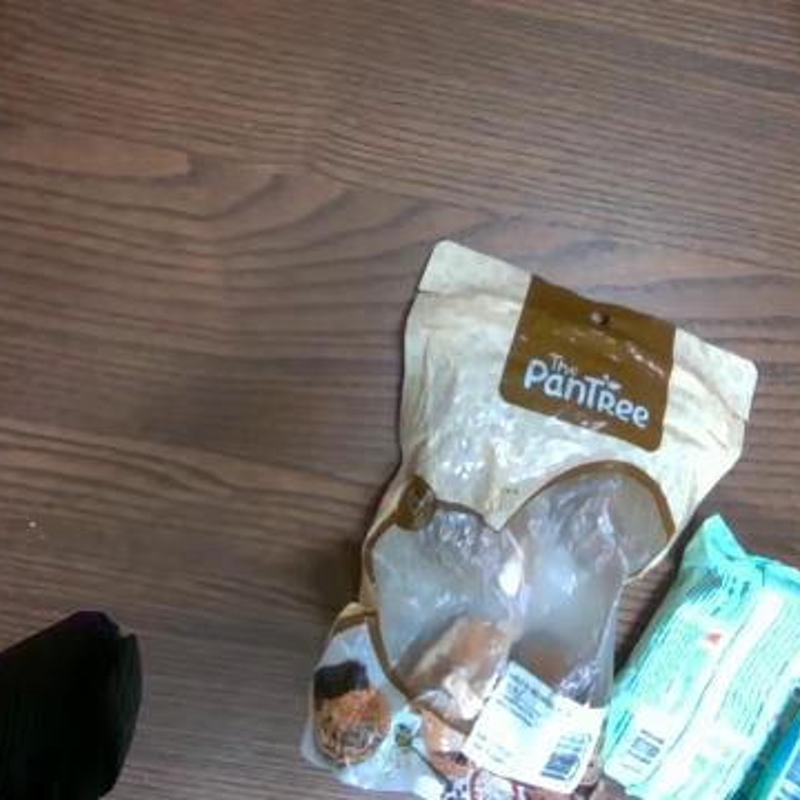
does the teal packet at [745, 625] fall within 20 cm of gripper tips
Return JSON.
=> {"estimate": false}
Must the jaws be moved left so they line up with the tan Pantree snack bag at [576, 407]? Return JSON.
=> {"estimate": false}
